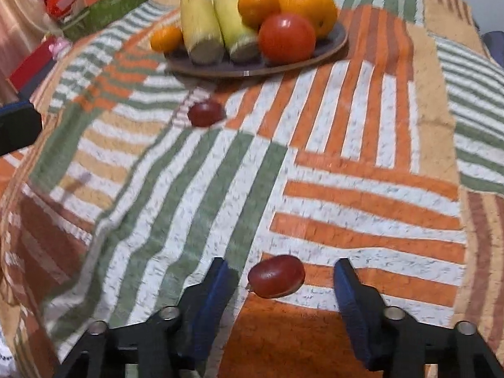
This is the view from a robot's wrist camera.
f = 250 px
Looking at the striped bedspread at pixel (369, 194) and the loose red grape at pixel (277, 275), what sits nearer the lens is the loose red grape.
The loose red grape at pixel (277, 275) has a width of 2.8 centimetres.
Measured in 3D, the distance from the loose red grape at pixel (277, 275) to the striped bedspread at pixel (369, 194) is 7.3 centimetres.
